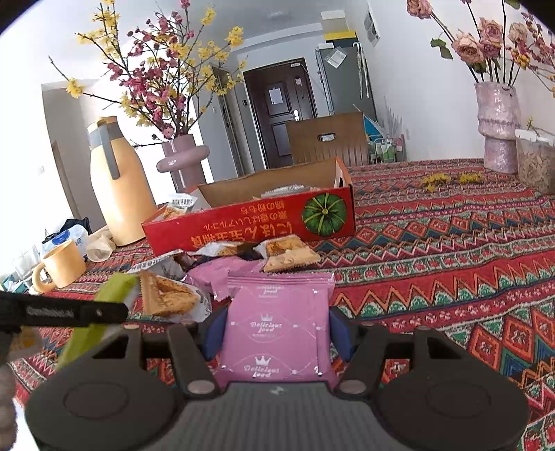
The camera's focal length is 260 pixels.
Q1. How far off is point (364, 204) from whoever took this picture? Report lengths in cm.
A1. About 42.6 centimeters from the camera.

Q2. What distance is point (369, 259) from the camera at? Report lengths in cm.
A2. That's 27.8 centimeters.

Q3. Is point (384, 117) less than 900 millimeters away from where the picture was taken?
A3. nope

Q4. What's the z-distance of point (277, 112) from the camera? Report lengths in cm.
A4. It's roughly 429.7 centimeters from the lens.

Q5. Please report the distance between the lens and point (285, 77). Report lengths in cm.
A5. Close to 392.0 centimeters.

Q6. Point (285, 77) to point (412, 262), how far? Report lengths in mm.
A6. approx 4824 millimeters

